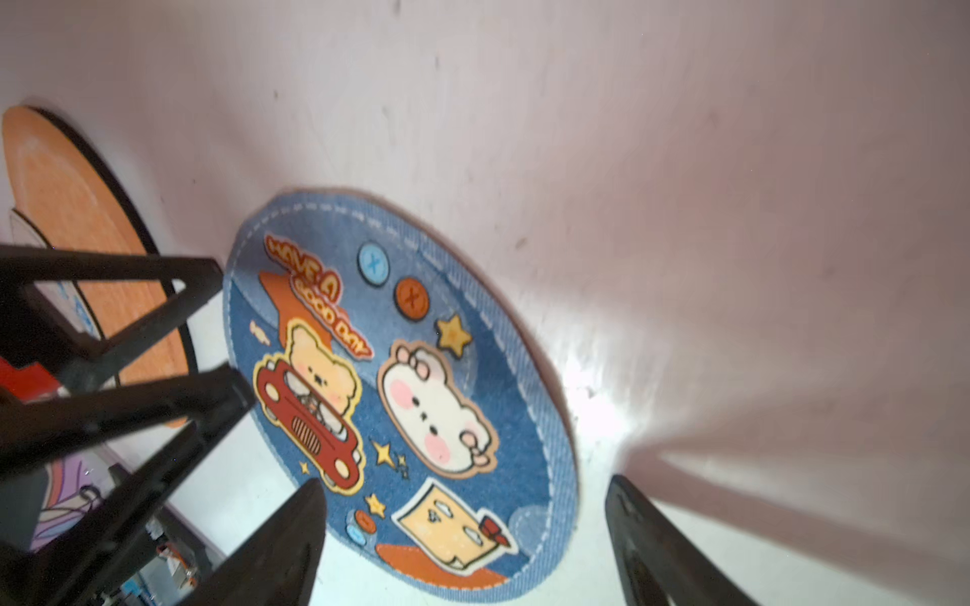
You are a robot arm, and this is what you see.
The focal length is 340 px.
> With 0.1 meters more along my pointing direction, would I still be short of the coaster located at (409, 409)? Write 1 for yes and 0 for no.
0
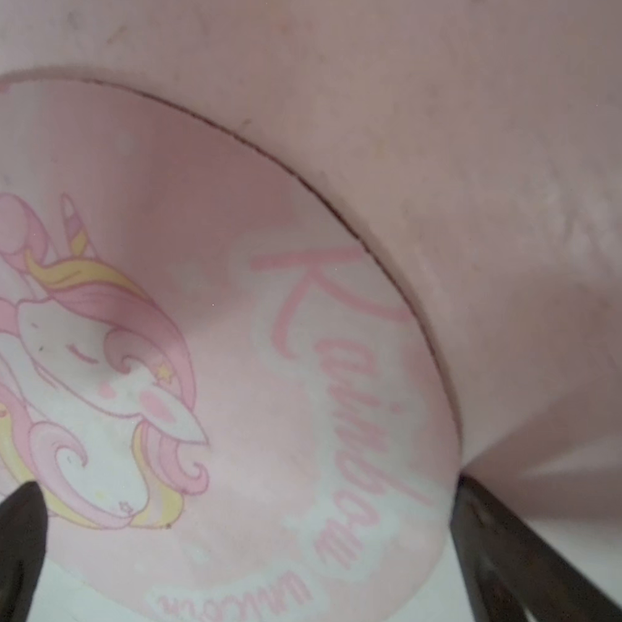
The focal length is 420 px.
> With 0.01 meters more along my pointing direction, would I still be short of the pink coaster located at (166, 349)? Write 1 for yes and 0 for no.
1
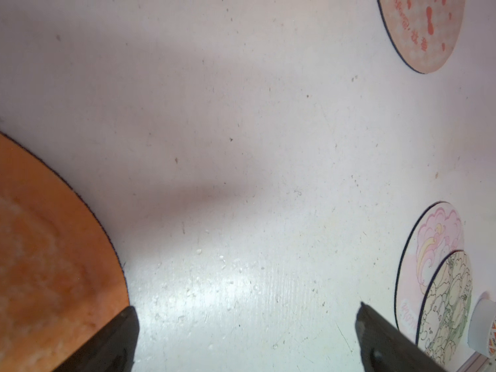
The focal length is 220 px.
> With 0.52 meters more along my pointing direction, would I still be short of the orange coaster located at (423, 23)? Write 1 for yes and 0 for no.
0
